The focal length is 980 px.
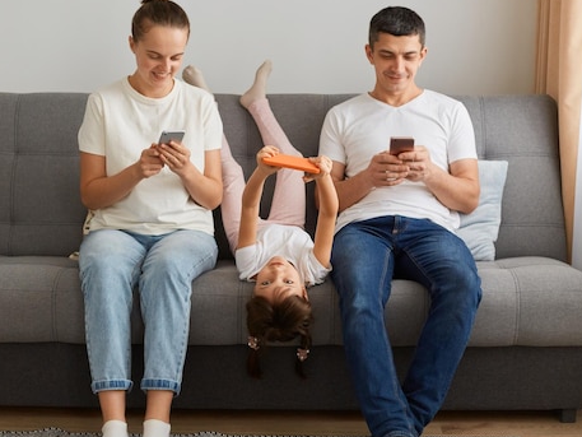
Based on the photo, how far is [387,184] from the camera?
111 inches

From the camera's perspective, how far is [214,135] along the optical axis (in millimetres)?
2950

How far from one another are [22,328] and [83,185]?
466 millimetres

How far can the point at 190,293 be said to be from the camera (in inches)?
104

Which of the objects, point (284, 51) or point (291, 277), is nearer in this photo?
point (291, 277)

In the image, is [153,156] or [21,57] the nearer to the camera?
[153,156]

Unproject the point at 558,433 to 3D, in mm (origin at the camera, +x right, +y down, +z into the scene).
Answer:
(747, 601, 2752)

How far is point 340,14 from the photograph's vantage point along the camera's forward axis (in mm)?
3632

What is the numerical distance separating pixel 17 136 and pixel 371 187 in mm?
1201

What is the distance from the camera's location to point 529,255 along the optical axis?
316cm

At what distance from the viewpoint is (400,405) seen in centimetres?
246

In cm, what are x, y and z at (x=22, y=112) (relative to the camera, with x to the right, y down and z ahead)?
(-89, -35, 323)

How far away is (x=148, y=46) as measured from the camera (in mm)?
2772

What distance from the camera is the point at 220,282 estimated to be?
8.93ft

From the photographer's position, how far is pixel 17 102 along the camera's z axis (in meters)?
3.25

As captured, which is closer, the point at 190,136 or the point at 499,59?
the point at 190,136

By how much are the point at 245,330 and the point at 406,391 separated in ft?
1.54

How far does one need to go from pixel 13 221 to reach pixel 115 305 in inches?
30.6

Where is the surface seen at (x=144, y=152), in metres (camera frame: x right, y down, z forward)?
(-0.40, -0.18, 2.69)

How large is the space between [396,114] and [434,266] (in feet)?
1.91

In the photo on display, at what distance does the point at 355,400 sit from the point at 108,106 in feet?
3.68
